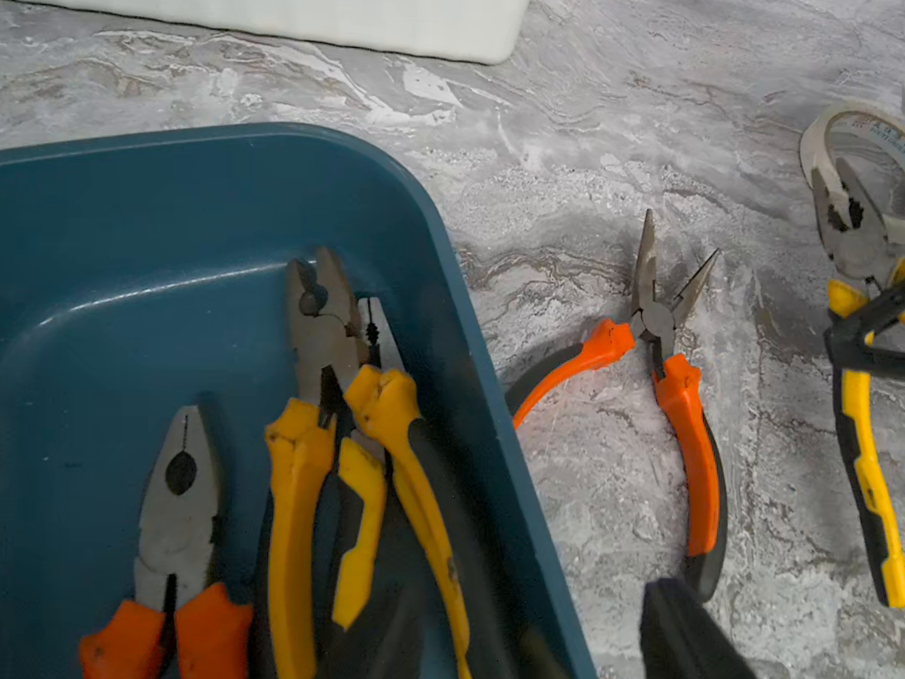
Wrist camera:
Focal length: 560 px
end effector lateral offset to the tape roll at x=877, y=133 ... 23.3 cm right
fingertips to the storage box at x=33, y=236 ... 16.3 cm left; 2.4 cm up; 10.8 cm forward
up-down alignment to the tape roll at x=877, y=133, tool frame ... 1.4 cm up
